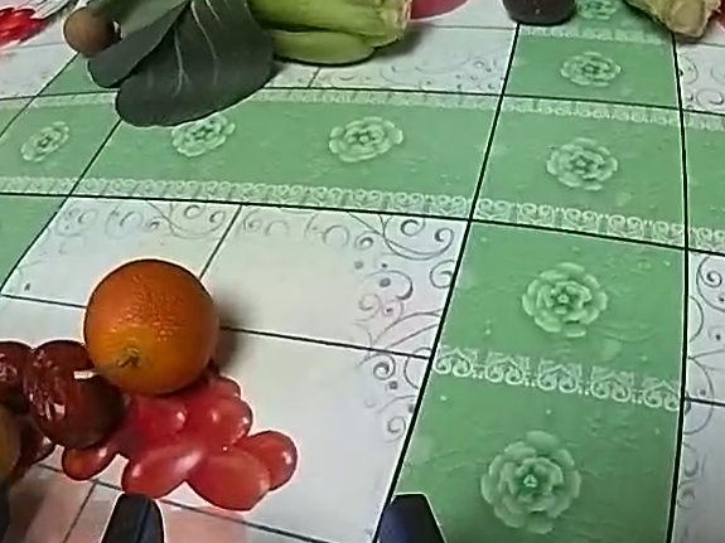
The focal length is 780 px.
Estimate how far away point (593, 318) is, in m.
0.17
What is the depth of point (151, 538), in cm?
11.3
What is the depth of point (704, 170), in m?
0.19
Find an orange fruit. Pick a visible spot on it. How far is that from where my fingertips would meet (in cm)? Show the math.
Where the fingertips would meet: pixel (266, 538), depth ≈ 12.9 cm
Orange fruit: pixel (150, 318), depth ≈ 17.3 cm
Ahead = object depth - fingertip depth = 17.3 - 12.9 = 4.4 cm
Right of the fingertips ≈ -2.5 cm
Down from the fingertips ≈ -3.8 cm
Total distance = √(ahead² + right² + down²) = √(4.4² + (-2.5)² + (-3.8)²) = 6.3 cm
